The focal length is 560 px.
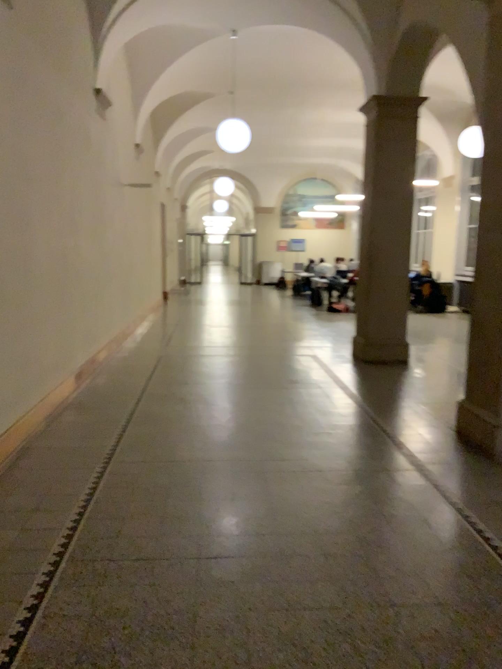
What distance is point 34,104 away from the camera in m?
4.38

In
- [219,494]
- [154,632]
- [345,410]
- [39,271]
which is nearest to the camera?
[154,632]

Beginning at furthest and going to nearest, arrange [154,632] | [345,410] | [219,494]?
[345,410]
[219,494]
[154,632]

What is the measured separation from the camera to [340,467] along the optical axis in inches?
144

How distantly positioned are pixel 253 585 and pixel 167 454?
157 centimetres

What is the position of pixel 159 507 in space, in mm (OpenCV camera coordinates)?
(-496, 987, 3074)

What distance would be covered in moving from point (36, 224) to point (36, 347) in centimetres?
99

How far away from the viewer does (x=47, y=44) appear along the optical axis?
466cm

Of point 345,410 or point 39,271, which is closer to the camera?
point 39,271

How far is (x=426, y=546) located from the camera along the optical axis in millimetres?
2697

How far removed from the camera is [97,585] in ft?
7.78

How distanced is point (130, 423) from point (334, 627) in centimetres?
271

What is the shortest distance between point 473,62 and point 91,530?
4302 mm

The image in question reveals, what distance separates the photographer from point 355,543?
2.71m

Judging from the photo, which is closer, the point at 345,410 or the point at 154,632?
the point at 154,632

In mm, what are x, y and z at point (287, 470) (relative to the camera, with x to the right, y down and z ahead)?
(242, 921, 3602)

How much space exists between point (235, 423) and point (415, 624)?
2510 millimetres

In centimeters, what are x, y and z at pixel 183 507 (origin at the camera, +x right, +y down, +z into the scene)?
(-37, 99, 308)

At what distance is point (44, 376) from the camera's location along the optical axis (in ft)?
15.3

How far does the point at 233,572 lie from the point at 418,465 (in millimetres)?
1706

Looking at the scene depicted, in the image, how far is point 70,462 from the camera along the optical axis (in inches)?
145

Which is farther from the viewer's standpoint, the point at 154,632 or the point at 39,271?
the point at 39,271

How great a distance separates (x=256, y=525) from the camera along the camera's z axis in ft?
9.49
